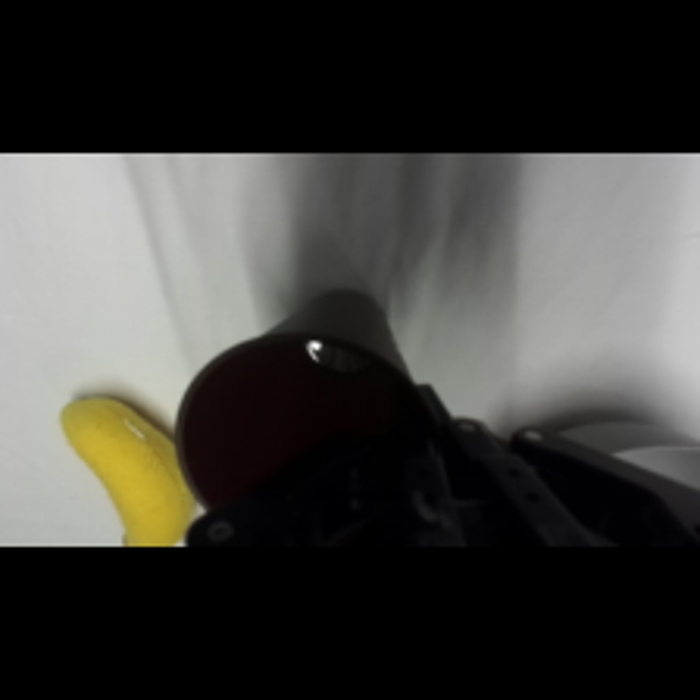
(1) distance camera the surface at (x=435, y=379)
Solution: Estimated at 26.4 cm.
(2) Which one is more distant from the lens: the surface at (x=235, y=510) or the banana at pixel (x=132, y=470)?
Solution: The banana at pixel (x=132, y=470), I'd say.
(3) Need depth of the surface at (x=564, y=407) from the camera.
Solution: It's roughly 26.7 cm from the lens.
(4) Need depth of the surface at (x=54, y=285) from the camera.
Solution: The surface at (x=54, y=285) sits about 25.1 cm away.
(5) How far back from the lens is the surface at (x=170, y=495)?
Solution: Somewhere near 26.2 cm.
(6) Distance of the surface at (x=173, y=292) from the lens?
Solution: Depth: 24.9 cm.
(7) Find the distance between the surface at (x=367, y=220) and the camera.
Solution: Somewhere near 22.8 cm.
